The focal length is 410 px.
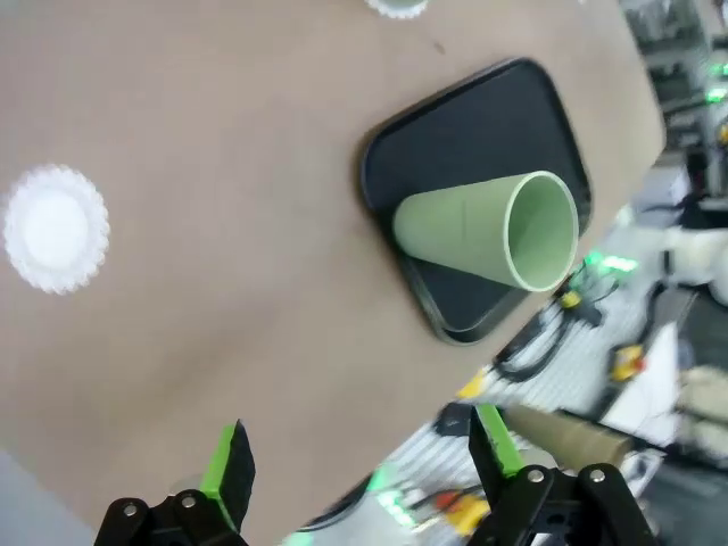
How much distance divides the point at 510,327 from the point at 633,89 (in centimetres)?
56.3

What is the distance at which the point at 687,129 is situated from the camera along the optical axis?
1815 millimetres

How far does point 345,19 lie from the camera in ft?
1.146

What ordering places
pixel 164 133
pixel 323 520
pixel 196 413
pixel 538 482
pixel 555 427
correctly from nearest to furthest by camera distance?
pixel 538 482 → pixel 164 133 → pixel 196 413 → pixel 323 520 → pixel 555 427

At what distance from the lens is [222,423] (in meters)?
0.347

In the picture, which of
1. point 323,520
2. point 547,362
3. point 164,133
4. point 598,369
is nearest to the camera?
point 164,133

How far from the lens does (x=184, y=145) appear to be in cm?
30.3

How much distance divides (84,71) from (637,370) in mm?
1161

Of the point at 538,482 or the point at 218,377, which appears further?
the point at 218,377

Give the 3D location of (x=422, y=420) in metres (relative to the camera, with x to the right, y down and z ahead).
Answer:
(0.069, 0.164, 0.451)

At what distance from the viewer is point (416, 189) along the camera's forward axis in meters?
0.406

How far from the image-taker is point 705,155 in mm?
1585

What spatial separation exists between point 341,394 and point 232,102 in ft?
0.949

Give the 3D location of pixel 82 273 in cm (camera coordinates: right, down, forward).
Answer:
(-22.4, -0.3, 27.8)

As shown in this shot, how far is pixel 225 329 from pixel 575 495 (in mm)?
304

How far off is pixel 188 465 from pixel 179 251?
0.653 ft

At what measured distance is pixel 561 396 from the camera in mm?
813

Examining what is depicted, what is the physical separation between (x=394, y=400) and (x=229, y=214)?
0.255 meters

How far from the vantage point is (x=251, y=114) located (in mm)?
324

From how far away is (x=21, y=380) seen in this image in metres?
0.258

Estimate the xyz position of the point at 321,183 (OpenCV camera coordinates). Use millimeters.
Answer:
(-37, -84, 363)

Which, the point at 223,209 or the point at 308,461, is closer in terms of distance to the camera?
the point at 223,209

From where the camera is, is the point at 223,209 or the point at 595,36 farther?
the point at 595,36
